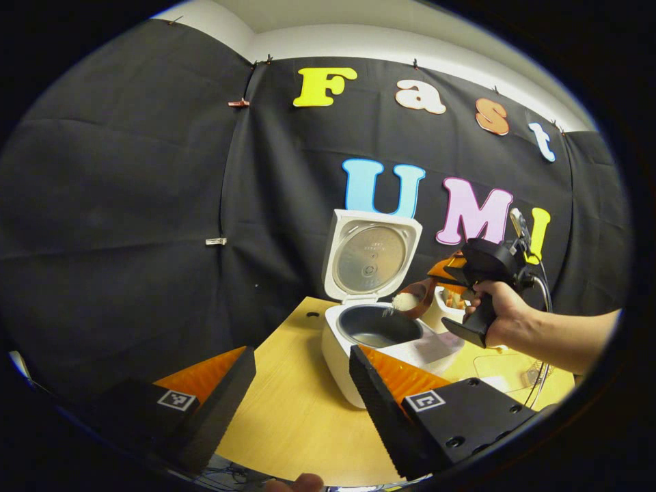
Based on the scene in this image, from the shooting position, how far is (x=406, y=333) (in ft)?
1.534

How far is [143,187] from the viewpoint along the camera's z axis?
457 mm

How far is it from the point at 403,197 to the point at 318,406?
2.679ft

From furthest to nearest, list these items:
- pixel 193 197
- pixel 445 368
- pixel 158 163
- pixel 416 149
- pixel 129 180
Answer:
1. pixel 416 149
2. pixel 193 197
3. pixel 158 163
4. pixel 129 180
5. pixel 445 368

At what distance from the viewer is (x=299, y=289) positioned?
943mm

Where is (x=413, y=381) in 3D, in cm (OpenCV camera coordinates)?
(4.7, 7.8, 8.7)

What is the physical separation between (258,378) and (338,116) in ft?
3.485

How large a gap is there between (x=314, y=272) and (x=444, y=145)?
0.842 metres

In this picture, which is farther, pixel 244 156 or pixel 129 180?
pixel 244 156

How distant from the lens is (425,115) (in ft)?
2.393

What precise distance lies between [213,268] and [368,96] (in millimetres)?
1101

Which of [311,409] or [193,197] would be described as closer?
[311,409]

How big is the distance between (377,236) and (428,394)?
0.444m

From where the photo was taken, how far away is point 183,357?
640 millimetres

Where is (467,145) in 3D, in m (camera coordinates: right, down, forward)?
(0.617, -0.489, 0.709)

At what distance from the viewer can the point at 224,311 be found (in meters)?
0.864

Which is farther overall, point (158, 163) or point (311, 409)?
point (158, 163)

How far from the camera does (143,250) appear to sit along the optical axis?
490 mm

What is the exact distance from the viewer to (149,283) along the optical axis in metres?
0.519

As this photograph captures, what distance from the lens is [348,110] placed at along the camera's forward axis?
772mm

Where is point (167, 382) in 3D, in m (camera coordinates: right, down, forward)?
(-0.080, 0.081, 0.069)

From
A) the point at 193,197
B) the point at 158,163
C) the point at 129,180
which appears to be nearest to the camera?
the point at 129,180

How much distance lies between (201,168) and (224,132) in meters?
0.233
